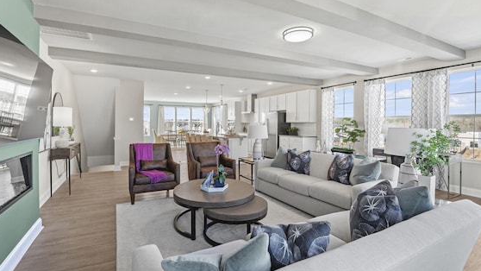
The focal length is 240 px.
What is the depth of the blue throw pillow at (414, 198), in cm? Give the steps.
Edge pixels: (398, 203), (429, 192)
Real size ≈ 21.7 cm
Size in the image = √((429 - 398)² + (203 - 192)²) = 33 px
Depth = focal length × real size / size in the image = 240 × 21.7 / 33 = 157.8 cm
